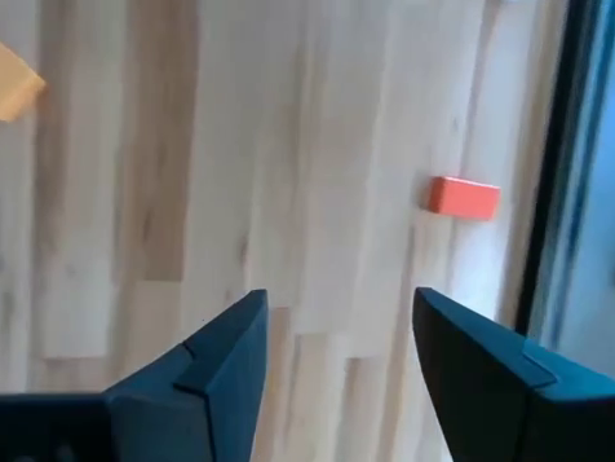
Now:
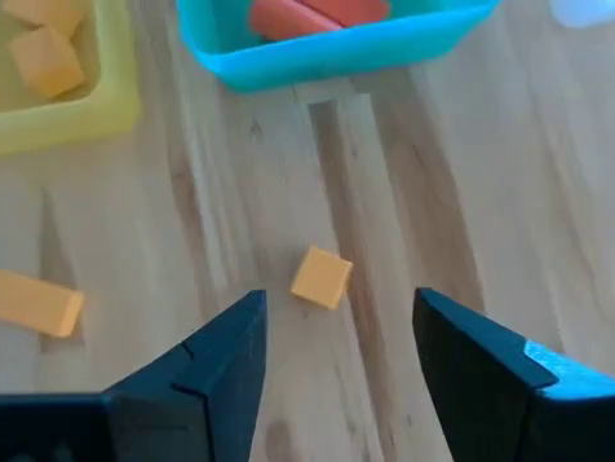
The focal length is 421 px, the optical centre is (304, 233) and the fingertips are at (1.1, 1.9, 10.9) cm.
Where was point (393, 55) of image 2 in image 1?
out of view
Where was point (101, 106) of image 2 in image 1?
out of view
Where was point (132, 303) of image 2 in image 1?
out of view
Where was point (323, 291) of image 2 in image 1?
out of view
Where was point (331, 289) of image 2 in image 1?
[0, 95]
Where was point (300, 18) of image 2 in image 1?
out of view
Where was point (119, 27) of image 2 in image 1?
out of view
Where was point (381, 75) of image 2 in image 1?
out of view
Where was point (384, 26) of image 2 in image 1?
out of view
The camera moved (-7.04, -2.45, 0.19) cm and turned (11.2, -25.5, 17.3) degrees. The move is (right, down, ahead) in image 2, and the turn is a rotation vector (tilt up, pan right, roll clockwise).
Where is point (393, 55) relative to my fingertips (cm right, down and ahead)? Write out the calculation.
Match in image 1: out of view, so can't triangulate
Depth ≈ 27.6 cm
Right of the camera = (x - centre x) * depth / focal length = (393 - 304) * 27.6 / 421 = 5.8 cm
Down from the camera = (y - centre y) * depth / focal length = (55 - 233) * 27.6 / 421 = -11.7 cm
Offset = (right, down, depth) - fingertips = (5.8, -11.7, 27.6) - (1.1, 1.9, 10.9) = (4.7, -13.6, 16.7) cm
Would closing now pinch that exact spot? no
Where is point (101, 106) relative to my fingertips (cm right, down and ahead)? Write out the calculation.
Match in image 1: out of view, so can't triangulate
Depth ≈ 24.6 cm
Right of the camera ≈ -12.0 cm
Down from the camera ≈ -7.5 cm
Offset = (right, down, depth) - fingertips = (-12.0, -7.5, 24.6) - (1.1, 1.9, 10.9) = (-13.1, -9.4, 13.7) cm
Would closing now pinch that exact spot? no
